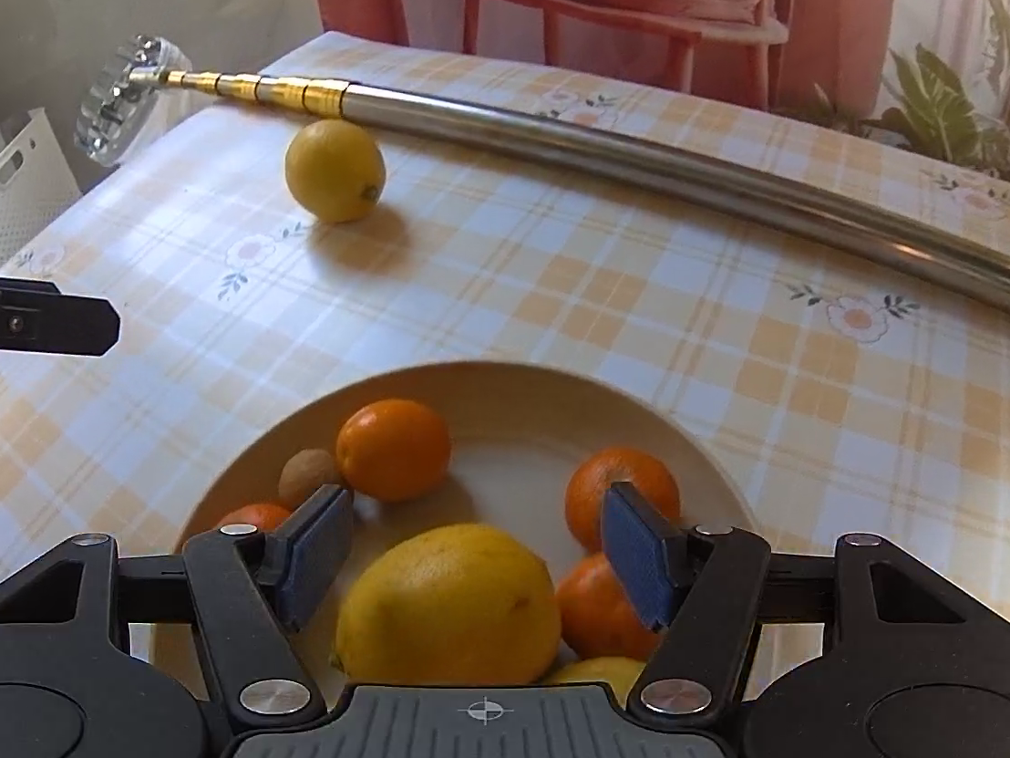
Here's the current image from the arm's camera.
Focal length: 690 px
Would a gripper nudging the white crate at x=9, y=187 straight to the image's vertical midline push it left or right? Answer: Right
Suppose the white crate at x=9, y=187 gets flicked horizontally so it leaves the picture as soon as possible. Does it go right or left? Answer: Left
